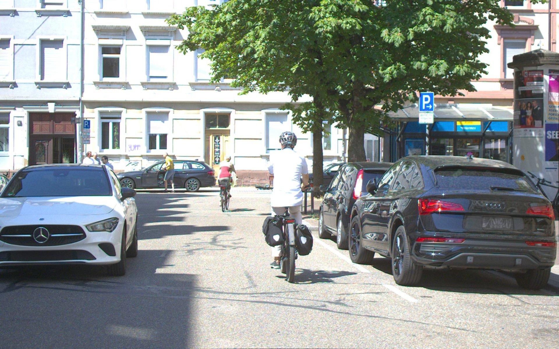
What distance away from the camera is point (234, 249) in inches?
678

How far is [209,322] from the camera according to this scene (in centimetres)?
895

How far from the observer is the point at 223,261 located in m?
14.9

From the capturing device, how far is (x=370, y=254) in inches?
583

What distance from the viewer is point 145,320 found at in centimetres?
903

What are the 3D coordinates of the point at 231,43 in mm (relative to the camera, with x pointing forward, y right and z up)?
(26301, -1233, 3353)

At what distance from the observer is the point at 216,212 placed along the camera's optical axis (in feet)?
95.8

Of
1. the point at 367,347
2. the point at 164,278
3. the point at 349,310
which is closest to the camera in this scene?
the point at 367,347

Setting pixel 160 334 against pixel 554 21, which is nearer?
pixel 160 334

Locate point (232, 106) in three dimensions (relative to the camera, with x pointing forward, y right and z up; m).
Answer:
(50.52, -2.28, 3.23)

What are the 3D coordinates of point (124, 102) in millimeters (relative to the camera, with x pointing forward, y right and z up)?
(50162, -7709, 3423)

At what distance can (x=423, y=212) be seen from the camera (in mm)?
12019

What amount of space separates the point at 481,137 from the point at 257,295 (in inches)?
866

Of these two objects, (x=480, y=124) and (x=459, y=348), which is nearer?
(x=459, y=348)

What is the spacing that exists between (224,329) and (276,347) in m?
0.91

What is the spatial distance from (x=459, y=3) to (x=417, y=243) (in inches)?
507

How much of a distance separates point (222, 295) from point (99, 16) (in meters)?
41.0

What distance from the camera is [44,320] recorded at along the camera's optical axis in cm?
926

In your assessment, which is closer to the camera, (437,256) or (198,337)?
(198,337)

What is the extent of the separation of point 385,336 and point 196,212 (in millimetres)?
20858

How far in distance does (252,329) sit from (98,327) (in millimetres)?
1370

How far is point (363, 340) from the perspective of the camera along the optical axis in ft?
27.5

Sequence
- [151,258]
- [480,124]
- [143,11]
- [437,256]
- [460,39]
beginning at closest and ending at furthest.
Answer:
1. [437,256]
2. [151,258]
3. [460,39]
4. [480,124]
5. [143,11]
